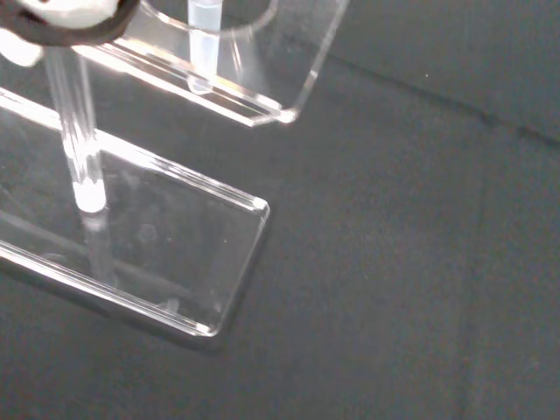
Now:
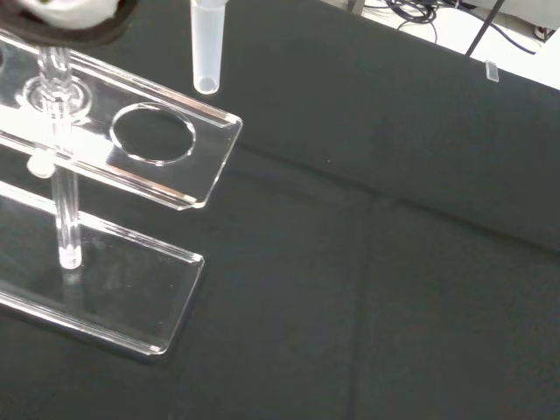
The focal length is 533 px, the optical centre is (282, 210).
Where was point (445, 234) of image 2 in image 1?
out of view
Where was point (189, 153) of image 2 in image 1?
[268, 19]
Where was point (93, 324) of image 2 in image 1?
[119, 289]
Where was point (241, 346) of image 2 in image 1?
[319, 329]
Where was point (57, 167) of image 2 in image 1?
[54, 52]
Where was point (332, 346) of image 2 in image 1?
[442, 334]
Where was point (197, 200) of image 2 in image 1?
[282, 107]
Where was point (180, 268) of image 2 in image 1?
[237, 217]
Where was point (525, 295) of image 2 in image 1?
out of view
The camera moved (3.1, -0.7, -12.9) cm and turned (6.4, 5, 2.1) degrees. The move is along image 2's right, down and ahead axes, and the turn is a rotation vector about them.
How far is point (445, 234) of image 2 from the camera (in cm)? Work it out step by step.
Match in image 1: out of view, so can't triangulate
Depth: about 57.5 cm
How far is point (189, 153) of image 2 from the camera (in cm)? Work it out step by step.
Match in image 1: (268, 19)
Lens distortion: small
Without the rotation = (268, 19) rotated by (-6.4, -5, -2.1) degrees = (217, 84)
Shift in y = 84 - 153 = -69 px
Pixels from centre = 84 - 210 = -126 px
Depth = (focal length * move down - pixels from centre * move ahead) / shift = (533 * (-0.7) - (-126) * (-12.9)) / (-69) = (-373.1 - 1625.4) / (-69) = -1998.5 / (-69) = 29.0 cm
